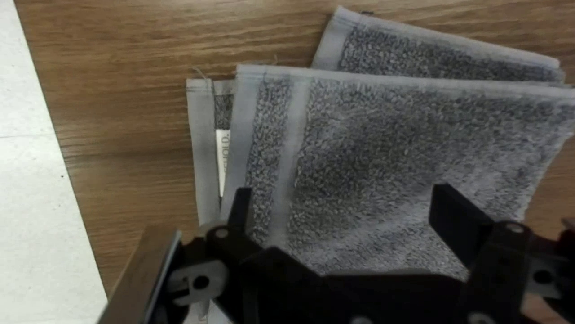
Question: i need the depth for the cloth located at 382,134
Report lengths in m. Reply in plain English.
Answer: The cloth located at 382,134 has a depth from the camera of 0.183 m.

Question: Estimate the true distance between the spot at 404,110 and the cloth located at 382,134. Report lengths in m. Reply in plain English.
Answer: The cloth located at 382,134 lies at a distance from the spot at 404,110 of about 0.017 m.

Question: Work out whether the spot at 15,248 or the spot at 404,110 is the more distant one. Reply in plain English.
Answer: Comparing the spot at 15,248 with the spot at 404,110, the object at greater depth is the spot at 15,248.

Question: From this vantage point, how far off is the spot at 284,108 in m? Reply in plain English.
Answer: The range from the camera to the spot at 284,108 is 0.176 m.

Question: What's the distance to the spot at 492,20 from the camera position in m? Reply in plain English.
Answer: In camera coordinates, the spot at 492,20 has a depth of 0.179 m.

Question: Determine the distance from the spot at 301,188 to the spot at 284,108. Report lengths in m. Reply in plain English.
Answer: Between the spot at 301,188 and the spot at 284,108, the distance is 0.048 m.

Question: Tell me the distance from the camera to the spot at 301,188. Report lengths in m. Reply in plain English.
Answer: The camera is separated from the spot at 301,188 by 0.192 m.

